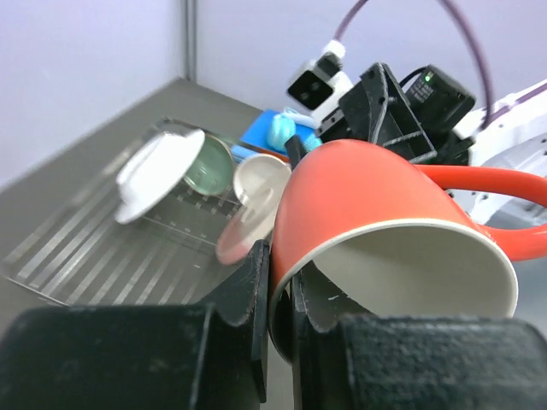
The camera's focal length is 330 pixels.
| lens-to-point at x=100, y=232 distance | 23.2 inches |
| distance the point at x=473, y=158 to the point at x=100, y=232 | 23.5 inches |
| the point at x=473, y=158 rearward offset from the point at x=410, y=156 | 5.2 inches |
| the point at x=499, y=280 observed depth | 4.3 inches |
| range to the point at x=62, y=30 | 23.8 inches |
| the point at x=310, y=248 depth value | 3.9 inches |
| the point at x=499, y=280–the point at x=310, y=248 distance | 2.6 inches |
